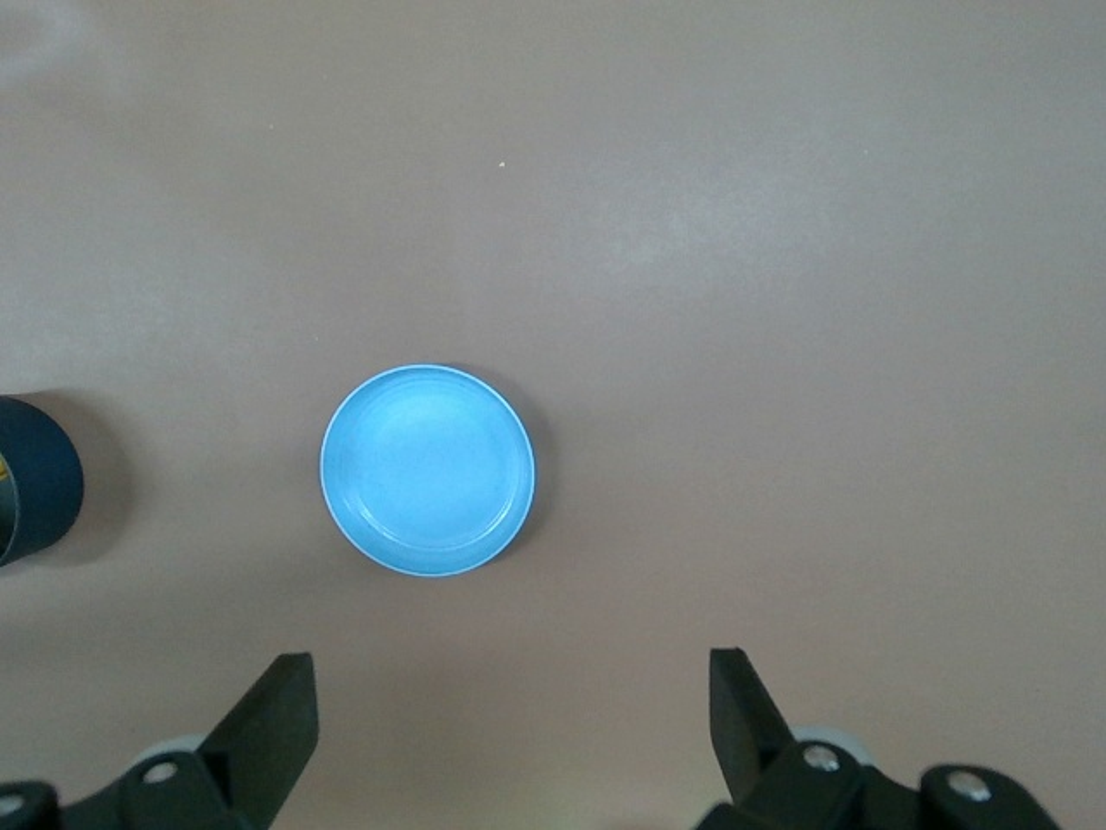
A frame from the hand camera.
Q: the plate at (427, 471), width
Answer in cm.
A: 19.7 cm
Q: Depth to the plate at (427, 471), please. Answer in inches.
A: 24.6 in
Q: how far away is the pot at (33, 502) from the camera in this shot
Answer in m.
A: 0.586 m
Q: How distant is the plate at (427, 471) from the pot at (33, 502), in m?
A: 0.346 m
